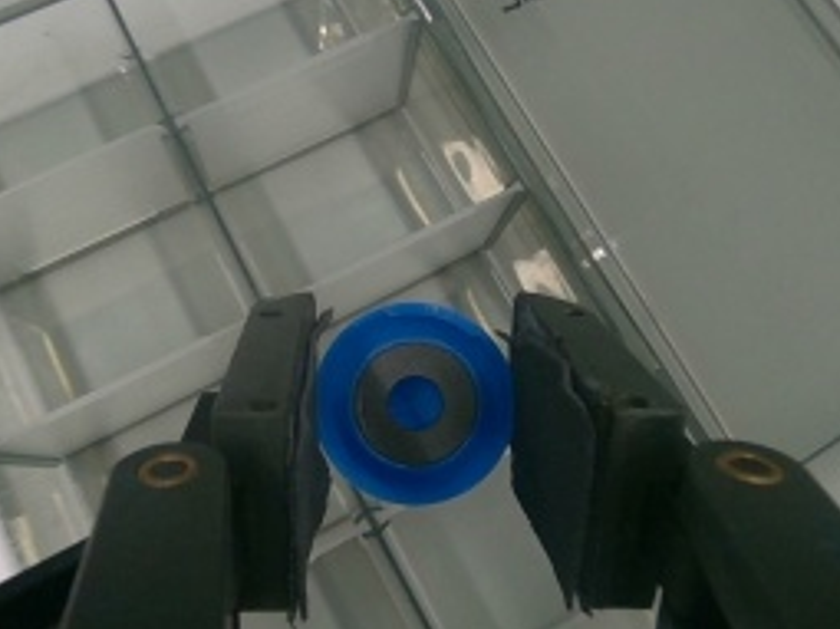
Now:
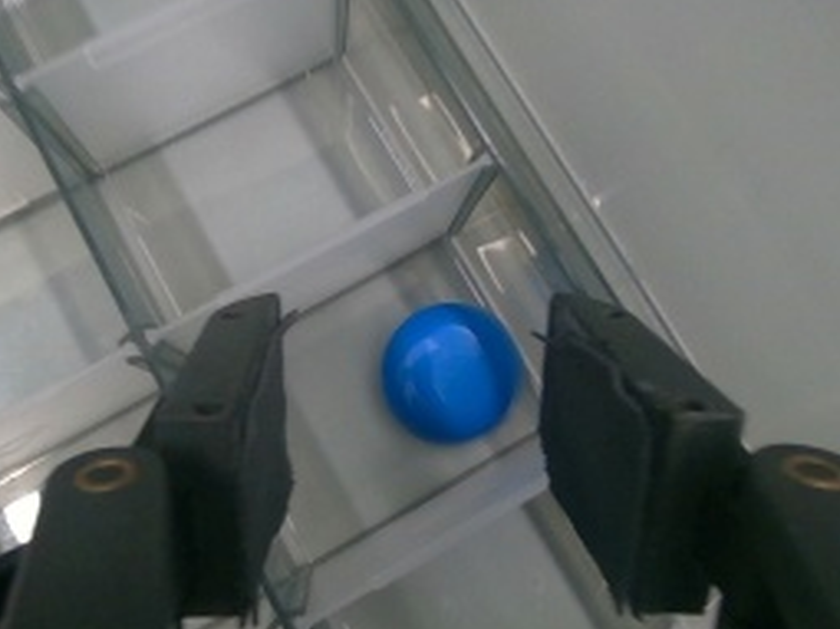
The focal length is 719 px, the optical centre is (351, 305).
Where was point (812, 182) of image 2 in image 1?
[777, 214]
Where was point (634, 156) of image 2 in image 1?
[632, 189]
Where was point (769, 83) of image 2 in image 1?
[743, 135]
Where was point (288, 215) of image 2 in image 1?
[357, 229]
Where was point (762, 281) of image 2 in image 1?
[735, 291]
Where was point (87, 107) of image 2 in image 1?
[215, 141]
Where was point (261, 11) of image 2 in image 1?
[348, 74]
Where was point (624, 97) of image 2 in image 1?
[625, 143]
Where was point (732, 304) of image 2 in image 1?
[710, 308]
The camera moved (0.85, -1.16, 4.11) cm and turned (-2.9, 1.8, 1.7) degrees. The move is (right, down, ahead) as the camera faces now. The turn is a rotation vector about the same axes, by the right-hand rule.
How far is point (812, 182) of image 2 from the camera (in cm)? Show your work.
Match in image 1: (777, 214)
Lens distortion: small
Without the rotation = (777, 214) rotated by (2.9, -1.8, -1.7) degrees = (747, 167)
Parallax in x = 747 - 812 = -65 px
Pixels from centre = 747 - 351 = 396 px
Depth = (focal length * move right - pixels from centre * move ahead) / parallax = (719 * 0.85 - 396 * 4.11) / (-65) = (611.15 - 1627.56) / (-65) = -1016.41 / (-65) = 15.6 cm
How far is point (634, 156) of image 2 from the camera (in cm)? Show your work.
Match in image 1: (632, 189)
Lens distortion: small
Without the rotation = (632, 189) rotated by (2.9, -1.8, -1.7) degrees = (605, 145)
Parallax in x = 605 - 634 = -29 px
Pixels from centre = 605 - 351 = 254 px
Depth = (focal length * move right - pixels from centre * move ahead) / parallax = (719 * 0.85 - 254 * 4.11) / (-29) = (611.15 - 1043.94) / (-29) = -432.79 / (-29) = 14.9 cm
